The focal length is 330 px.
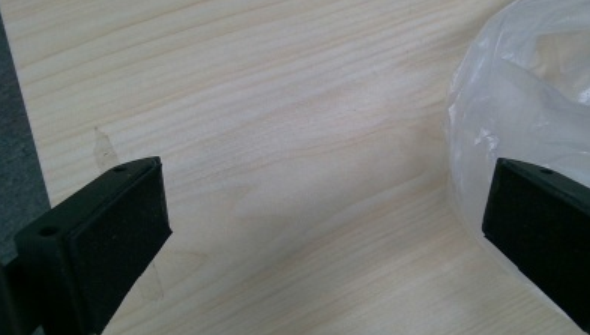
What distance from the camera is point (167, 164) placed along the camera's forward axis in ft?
0.530

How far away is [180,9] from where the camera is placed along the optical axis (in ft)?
0.608

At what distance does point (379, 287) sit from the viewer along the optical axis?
14.8 centimetres

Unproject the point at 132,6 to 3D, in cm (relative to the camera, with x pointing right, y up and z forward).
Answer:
(-9.2, 9.1, 18.6)

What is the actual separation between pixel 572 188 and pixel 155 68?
0.596ft

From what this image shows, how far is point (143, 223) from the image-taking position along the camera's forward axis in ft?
0.265

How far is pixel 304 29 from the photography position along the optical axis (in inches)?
7.21

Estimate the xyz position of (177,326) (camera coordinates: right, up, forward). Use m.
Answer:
(-0.051, -0.069, 0.142)

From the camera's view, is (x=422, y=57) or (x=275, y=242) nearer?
(x=275, y=242)

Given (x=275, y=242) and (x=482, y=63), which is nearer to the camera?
(x=275, y=242)

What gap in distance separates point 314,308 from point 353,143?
0.081 meters

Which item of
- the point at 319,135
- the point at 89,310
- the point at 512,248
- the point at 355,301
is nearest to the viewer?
the point at 89,310

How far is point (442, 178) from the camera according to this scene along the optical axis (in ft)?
0.530

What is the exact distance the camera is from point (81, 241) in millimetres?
60

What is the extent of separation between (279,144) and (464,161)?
9.4 centimetres

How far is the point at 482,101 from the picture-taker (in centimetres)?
17.0

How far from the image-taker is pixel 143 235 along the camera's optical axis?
81 millimetres

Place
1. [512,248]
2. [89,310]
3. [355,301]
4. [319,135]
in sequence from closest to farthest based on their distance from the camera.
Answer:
[89,310], [512,248], [355,301], [319,135]

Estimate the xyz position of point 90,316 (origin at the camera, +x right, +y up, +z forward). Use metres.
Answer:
(-0.040, -0.029, 0.063)

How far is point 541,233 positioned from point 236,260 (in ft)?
0.382

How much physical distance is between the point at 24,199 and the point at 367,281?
3.022 ft

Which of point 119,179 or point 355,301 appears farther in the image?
point 355,301
